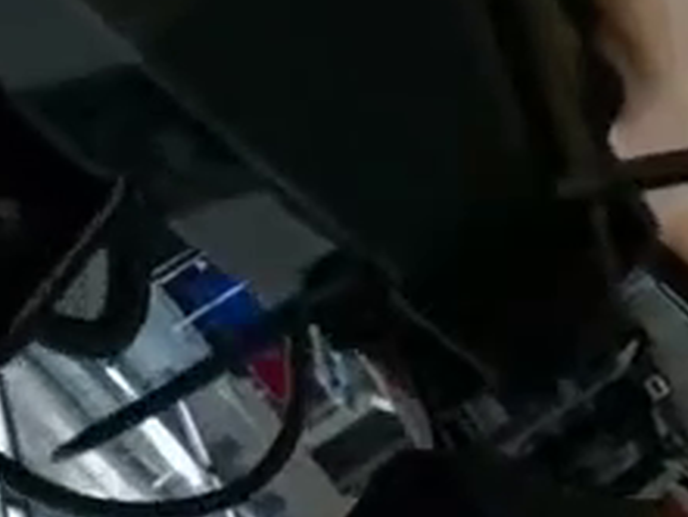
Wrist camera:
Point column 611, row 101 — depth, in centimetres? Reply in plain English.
Approximately 54.6 cm.
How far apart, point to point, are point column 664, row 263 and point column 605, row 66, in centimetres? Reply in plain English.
About 15.1 cm.
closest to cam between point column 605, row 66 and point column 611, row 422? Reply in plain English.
Point column 605, row 66 is closer to the camera.
